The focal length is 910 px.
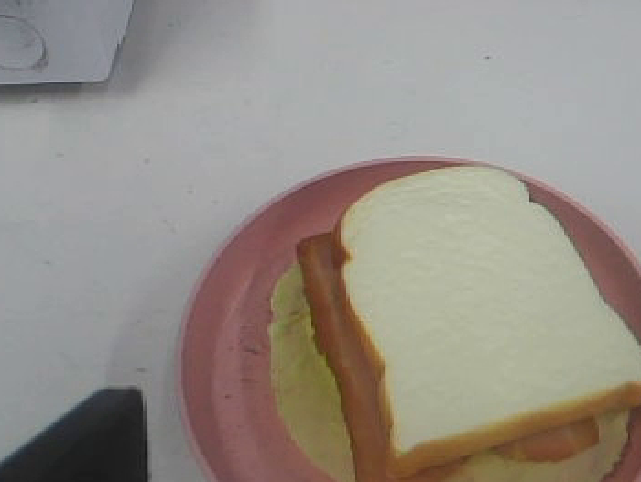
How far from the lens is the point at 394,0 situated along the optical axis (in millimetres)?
593

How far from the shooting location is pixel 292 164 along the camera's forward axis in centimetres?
50.2

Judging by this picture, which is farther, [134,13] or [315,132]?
[134,13]

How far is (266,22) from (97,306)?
22.7 cm

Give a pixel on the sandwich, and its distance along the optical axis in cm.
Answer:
(473, 330), 36.4 cm

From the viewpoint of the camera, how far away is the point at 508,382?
0.348m

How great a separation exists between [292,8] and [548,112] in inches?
7.24

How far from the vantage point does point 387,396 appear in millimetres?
348

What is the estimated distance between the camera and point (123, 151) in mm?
515

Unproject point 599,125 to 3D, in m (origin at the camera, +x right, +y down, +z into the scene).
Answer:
(0.159, -0.066, 0.507)

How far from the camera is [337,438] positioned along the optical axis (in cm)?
37.2

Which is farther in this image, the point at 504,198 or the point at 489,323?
the point at 504,198

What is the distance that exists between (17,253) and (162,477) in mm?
149

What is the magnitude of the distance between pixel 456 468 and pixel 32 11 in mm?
318

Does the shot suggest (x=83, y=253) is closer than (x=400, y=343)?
No

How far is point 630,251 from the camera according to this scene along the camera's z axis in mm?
411

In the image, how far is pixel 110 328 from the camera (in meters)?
0.440

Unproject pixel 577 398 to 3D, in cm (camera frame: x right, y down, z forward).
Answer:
(9.8, 6.1, 34.5)
